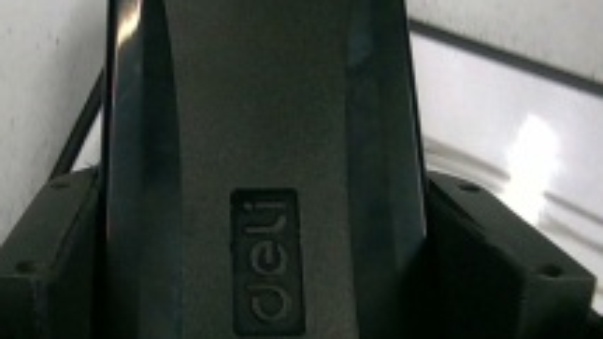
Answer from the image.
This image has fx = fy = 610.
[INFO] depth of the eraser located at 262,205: 8.2 cm
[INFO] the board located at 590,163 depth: 13.4 cm
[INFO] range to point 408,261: 8.3 cm
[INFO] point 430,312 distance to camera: 8.2 cm
